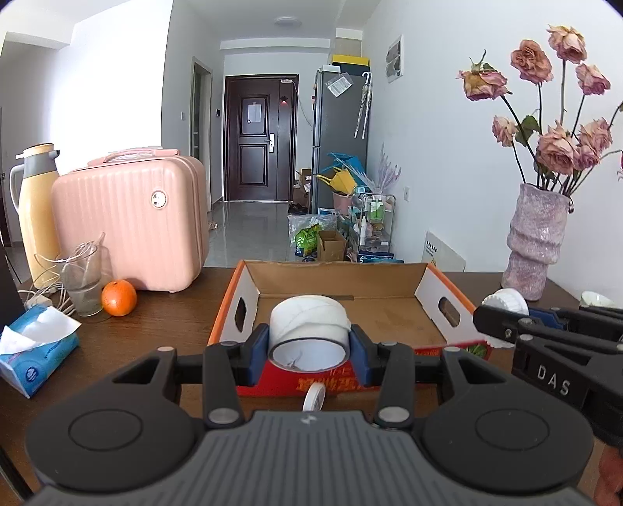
Query: What's the depth of the spot at [313, 337] in this frame?
Result: ~0.13 metres
Query: How far apart are the spot at [370, 71] and the spot at [152, 123] in real space, point to point?
Result: ~2.24 metres
Query: the depth at the spot at [450, 112]?
Result: ~1.18 metres
Query: Quick one: depth of the spot at [312, 245]?
Result: ~2.59 metres
Query: How far off is the spot at [450, 112] from the spot at [111, 471]?
Result: ~1.56 metres
